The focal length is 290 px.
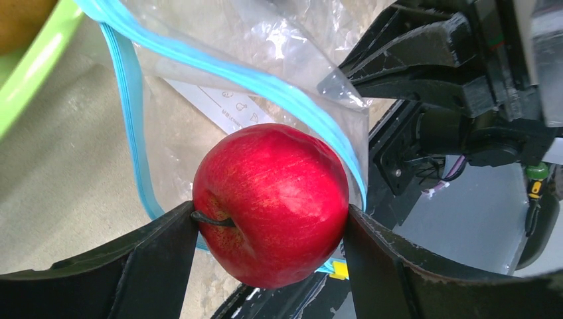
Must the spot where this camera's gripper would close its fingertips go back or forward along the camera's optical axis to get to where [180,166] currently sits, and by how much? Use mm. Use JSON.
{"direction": "forward", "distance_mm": 75}

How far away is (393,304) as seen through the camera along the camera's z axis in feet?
0.256

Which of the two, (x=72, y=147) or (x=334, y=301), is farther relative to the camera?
(x=334, y=301)

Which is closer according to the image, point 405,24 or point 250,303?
point 405,24

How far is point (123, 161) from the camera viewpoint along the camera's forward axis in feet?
0.655

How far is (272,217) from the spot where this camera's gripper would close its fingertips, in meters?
0.037

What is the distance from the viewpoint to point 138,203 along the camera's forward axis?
20.8 cm

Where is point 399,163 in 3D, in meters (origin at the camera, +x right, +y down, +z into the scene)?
(0.149, 0.004, 0.374)

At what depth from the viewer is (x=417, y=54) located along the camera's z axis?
0.155m

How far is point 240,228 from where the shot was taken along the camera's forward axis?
11.7cm

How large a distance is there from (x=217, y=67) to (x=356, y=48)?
14.7 centimetres

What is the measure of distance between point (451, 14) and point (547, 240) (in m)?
1.042

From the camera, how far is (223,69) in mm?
106

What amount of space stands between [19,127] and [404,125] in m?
0.372

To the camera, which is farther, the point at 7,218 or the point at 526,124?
the point at 526,124

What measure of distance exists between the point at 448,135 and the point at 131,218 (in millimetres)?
345

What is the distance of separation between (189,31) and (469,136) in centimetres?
30.0

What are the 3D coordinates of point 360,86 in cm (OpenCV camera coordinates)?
(5.4, -5.3, 20.3)

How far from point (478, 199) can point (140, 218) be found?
57.3cm

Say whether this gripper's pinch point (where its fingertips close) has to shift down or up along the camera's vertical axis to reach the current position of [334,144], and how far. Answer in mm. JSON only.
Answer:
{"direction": "up", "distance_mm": 32}

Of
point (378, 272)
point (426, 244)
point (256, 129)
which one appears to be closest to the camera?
point (378, 272)

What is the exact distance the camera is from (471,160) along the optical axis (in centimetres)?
32.6

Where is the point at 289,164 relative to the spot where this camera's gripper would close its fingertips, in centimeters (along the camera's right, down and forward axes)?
(0.9, -2.3, -3.2)

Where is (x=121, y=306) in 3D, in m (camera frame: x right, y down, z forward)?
(-0.044, 0.038, 0.075)

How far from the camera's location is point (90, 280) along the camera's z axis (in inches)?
2.49

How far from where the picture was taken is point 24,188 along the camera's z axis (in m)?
0.170

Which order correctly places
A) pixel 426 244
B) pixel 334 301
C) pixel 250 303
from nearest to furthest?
pixel 250 303 < pixel 334 301 < pixel 426 244
